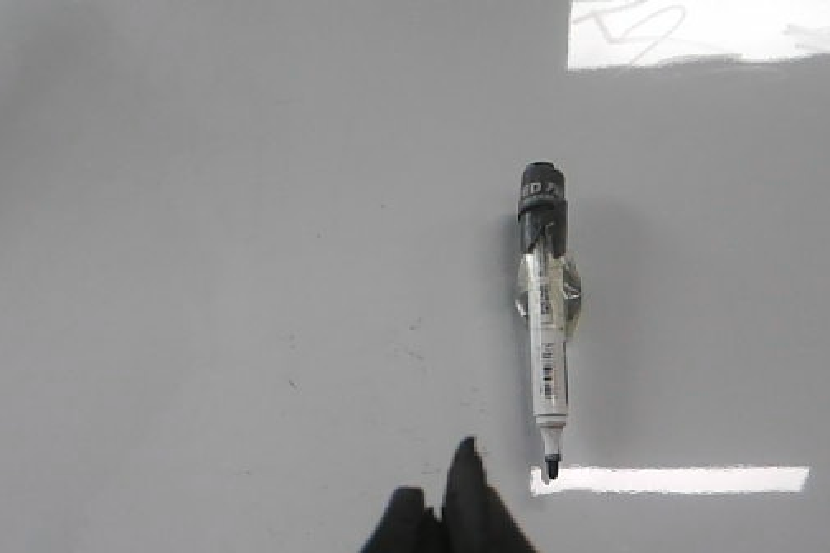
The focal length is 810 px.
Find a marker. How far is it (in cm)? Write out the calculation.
Position in the image: (547, 322)
Endpoints: (548, 162), (548, 481)
Span in pixels = 481 - 162 = 319 px
Physical span ≈ 13.6 cm
Distance from the camera = focal length × physical span / span in pixels = 810 × 13.6 / 319 = 34.5 cm
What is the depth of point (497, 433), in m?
0.356
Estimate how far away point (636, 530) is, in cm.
34.3
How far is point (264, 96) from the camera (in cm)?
39.6
